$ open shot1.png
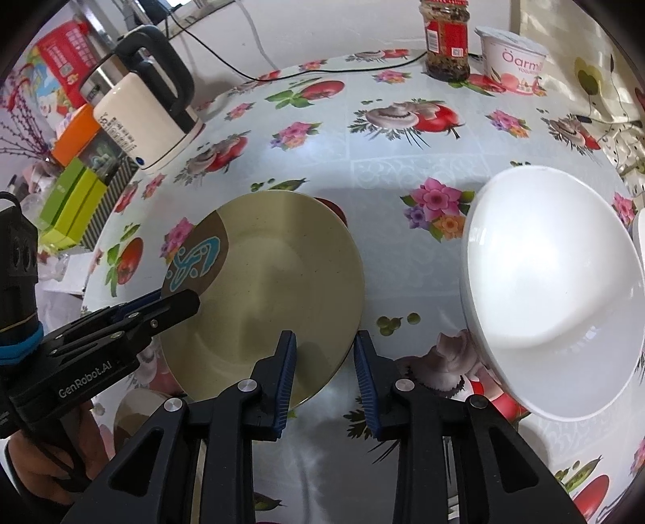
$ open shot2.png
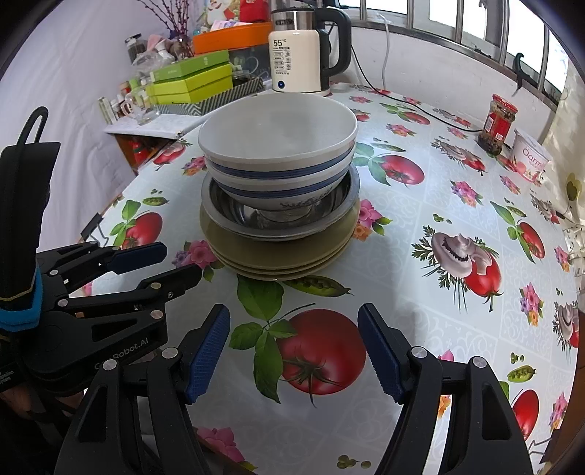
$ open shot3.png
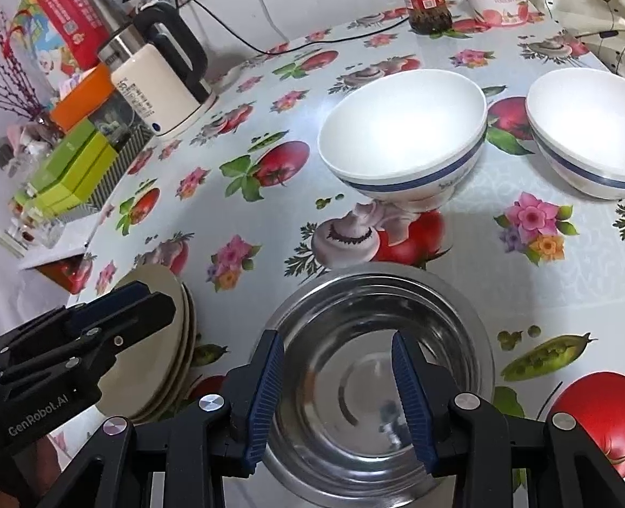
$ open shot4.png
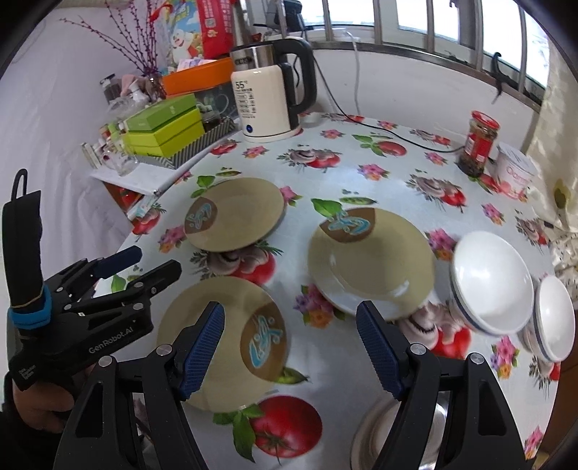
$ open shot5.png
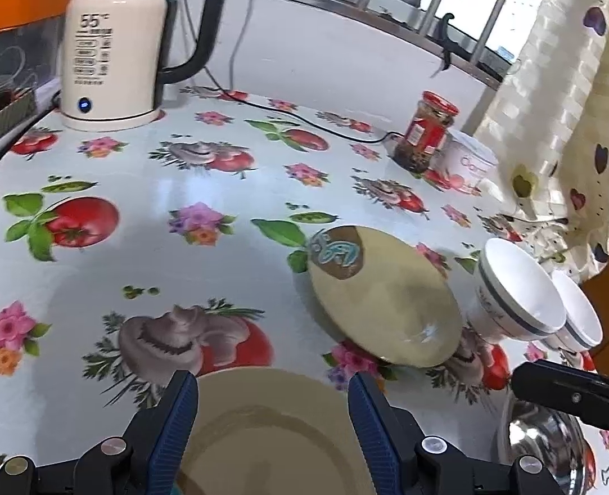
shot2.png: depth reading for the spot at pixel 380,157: 29 cm
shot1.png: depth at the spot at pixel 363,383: 9 cm
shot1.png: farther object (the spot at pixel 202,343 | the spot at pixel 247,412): The spot at pixel 202,343
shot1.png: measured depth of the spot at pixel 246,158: 25 cm
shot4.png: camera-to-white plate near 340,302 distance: 21 cm
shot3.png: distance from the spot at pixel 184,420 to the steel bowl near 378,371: 14 cm
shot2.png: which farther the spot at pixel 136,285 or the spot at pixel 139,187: The spot at pixel 139,187
